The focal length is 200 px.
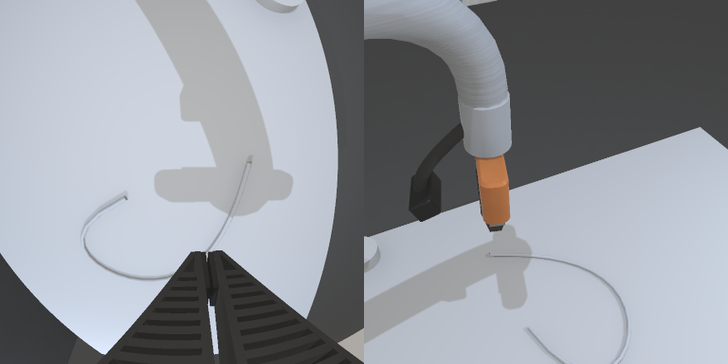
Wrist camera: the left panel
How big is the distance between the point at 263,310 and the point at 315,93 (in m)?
0.214

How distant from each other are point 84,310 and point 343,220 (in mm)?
1520

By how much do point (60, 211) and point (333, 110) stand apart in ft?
1.171

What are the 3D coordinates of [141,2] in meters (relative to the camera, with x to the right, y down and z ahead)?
(-0.039, -0.177, 0.137)

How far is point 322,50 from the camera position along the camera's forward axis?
14.6 cm

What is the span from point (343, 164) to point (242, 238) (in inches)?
44.20

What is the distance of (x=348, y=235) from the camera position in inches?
43.15

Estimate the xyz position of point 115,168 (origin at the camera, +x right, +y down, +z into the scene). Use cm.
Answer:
(-7.1, -1.4, 20.2)

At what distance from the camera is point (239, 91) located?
0.560ft

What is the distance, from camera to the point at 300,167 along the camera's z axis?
7.74 inches

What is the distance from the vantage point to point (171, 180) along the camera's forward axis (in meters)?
0.206

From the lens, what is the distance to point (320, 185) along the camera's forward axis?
0.204m

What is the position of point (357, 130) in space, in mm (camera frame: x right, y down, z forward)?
(1036, -316, 819)

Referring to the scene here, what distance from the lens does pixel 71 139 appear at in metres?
0.190

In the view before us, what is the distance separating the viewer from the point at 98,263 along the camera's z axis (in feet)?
0.825

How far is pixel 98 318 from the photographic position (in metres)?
0.324

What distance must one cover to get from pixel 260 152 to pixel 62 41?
0.245m

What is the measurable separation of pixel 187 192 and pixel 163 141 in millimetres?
60
